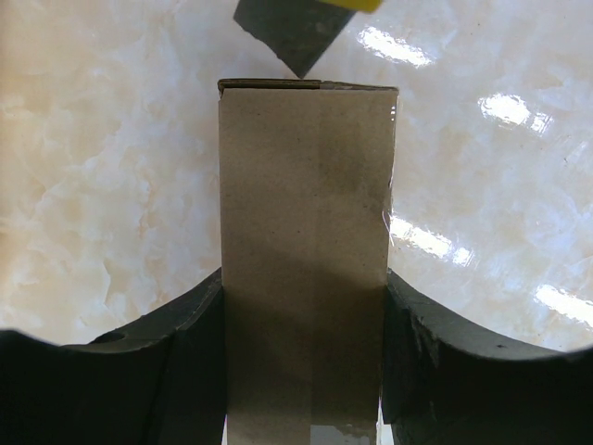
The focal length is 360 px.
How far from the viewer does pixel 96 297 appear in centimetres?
21.2

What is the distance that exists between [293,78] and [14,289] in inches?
7.98

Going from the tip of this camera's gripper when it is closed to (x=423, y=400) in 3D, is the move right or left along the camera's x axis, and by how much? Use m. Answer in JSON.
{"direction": "right", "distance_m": 0.025}

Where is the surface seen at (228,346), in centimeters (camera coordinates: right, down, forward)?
(-2.4, 4.0, 11.7)

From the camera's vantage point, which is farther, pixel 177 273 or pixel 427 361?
pixel 177 273

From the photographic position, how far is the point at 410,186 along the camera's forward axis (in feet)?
0.639

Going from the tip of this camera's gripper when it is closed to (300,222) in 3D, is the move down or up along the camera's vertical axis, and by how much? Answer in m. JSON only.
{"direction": "up", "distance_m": 0.019}

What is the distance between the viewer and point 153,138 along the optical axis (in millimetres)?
193

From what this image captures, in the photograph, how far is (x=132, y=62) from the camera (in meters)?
0.186

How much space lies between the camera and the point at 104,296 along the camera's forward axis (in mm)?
211

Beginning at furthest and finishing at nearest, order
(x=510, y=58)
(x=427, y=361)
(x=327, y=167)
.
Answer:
(x=510, y=58), (x=327, y=167), (x=427, y=361)

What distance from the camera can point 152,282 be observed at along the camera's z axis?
8.23 inches

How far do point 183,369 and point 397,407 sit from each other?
0.194 ft

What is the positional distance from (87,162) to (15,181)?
1.71 inches

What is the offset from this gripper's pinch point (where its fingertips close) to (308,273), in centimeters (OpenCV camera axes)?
(0.1, -0.4, -4.0)

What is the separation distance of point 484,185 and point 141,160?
186 millimetres

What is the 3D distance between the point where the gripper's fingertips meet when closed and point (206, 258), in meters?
0.079

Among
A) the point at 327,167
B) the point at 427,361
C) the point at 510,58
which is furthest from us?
the point at 510,58

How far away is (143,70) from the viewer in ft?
0.611

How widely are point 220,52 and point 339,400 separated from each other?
16.8cm

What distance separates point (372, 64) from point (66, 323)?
0.751 feet

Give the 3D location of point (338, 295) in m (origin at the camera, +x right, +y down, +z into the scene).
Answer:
(0.011, 0.022, 0.110)

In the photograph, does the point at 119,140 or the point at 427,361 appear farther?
the point at 119,140

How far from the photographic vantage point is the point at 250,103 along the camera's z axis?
10.0 centimetres

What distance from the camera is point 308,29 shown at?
180 millimetres

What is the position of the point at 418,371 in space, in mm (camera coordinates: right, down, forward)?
(26, 33, 80)

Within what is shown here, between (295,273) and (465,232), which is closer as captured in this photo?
(295,273)
